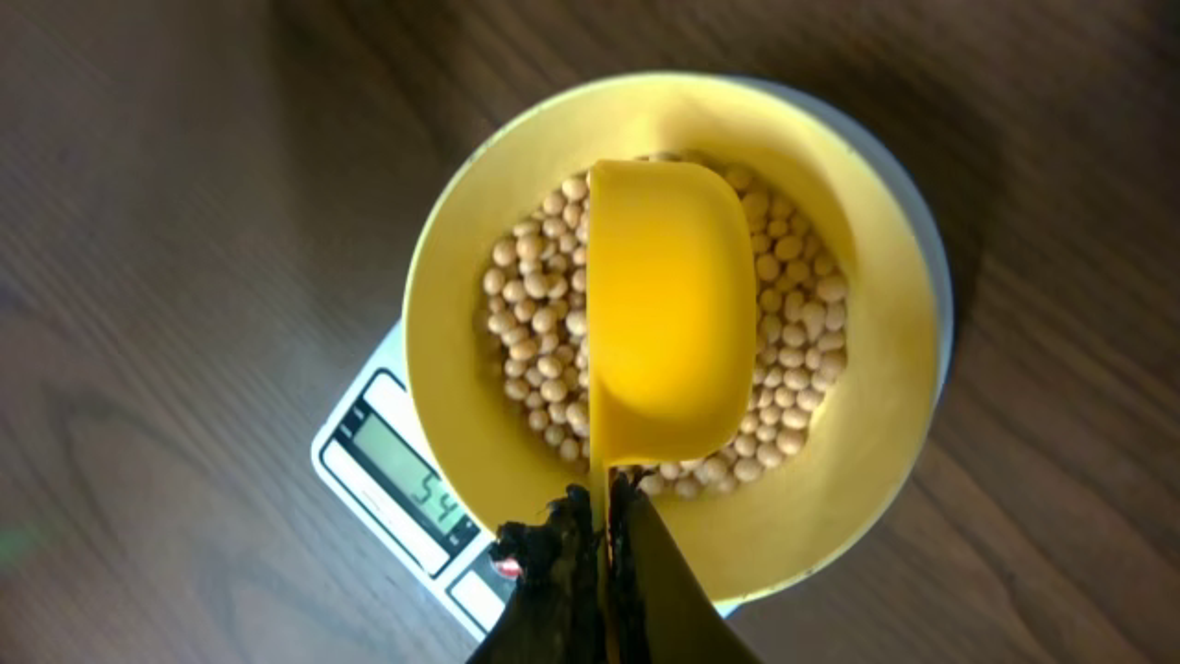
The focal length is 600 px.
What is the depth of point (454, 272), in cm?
15.3
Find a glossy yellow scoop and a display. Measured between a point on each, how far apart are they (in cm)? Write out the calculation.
Glossy yellow scoop: pixel (670, 284), depth ~ 9.9 cm
Display: pixel (388, 450), depth ~ 22.5 cm
Difference in the image plane ~ 10.3 cm
Depth difference = 22.5 - 9.9 = 12.6 cm
Straight-line distance = sqrt(difference in the image plane**2 + depth difference**2) = sqrt(10.3**2 + 12.6**2) = 16.3 cm
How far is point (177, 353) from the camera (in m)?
0.266
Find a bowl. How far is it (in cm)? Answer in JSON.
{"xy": [760, 535], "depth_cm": 14.6}
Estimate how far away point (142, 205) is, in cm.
26.2
